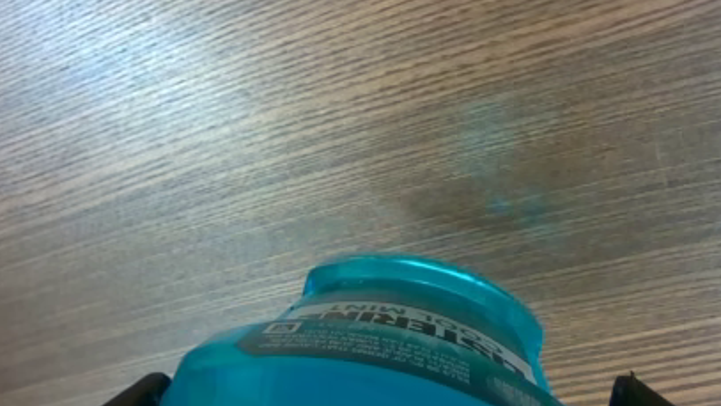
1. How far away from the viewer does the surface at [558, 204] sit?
Roughly 22.4 cm.
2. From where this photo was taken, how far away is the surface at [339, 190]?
Roughly 24.3 cm.
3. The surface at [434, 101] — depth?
Roughly 22.1 cm.
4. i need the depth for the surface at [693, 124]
Roughly 20.3 cm.
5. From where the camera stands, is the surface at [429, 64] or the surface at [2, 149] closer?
The surface at [429, 64].
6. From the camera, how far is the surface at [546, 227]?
Roughly 22.8 cm.
